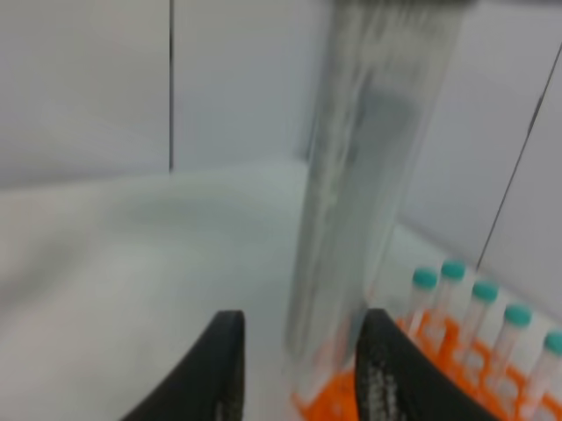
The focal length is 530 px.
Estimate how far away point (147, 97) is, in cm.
77.1
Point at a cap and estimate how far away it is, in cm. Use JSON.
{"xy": [424, 280], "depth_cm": 46.3}
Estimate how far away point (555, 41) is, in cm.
59.0
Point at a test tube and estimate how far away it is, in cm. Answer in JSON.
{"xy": [545, 368], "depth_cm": 42.3}
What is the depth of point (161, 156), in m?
0.833
